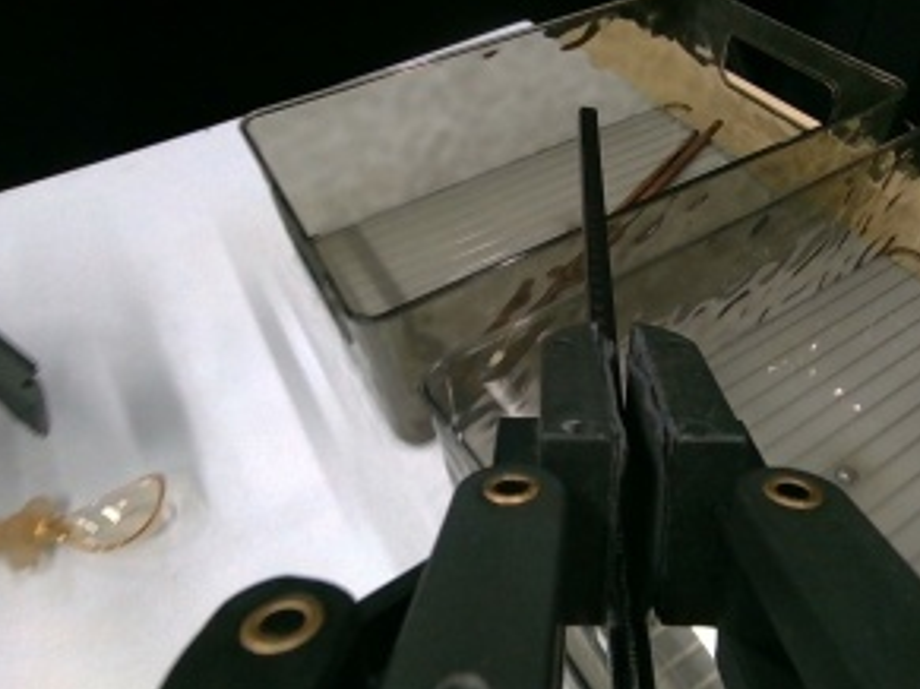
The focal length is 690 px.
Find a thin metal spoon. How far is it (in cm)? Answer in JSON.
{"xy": [99, 526], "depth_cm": 25.9}
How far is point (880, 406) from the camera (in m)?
0.28
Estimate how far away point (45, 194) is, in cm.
40.6
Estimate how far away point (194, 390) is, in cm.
30.3
